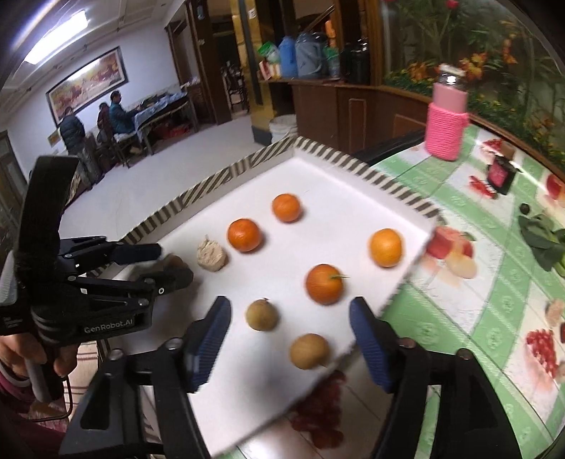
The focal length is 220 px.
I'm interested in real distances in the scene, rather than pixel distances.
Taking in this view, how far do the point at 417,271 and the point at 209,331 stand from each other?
0.189 m

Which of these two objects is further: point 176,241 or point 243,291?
point 176,241

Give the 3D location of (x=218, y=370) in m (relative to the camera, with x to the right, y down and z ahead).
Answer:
(-0.050, 0.107, 0.138)

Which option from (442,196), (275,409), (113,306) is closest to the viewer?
(113,306)

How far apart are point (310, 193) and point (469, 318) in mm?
224

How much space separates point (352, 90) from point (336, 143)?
40.3 centimetres

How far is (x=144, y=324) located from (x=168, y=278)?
49mm

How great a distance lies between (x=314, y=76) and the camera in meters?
1.198

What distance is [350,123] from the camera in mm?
1258

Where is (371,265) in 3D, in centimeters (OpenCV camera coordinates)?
(8.1, 3.3, 18.8)

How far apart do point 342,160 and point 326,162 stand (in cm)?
2.5

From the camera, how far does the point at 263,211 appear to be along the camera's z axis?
0.248 meters

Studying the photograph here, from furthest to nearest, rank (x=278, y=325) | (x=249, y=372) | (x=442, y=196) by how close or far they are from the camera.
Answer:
(x=442, y=196) → (x=278, y=325) → (x=249, y=372)

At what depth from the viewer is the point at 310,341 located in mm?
130

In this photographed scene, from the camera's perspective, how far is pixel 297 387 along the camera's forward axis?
0.125m

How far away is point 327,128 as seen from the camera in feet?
4.471

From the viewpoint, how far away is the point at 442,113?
0.877ft

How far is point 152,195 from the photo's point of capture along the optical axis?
1.914 metres

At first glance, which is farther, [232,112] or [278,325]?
[232,112]

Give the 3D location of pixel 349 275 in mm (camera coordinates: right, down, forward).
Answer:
(59, 40, 185)

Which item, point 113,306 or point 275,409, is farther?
point 275,409

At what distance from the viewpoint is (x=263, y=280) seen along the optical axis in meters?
0.190

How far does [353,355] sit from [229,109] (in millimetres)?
3927
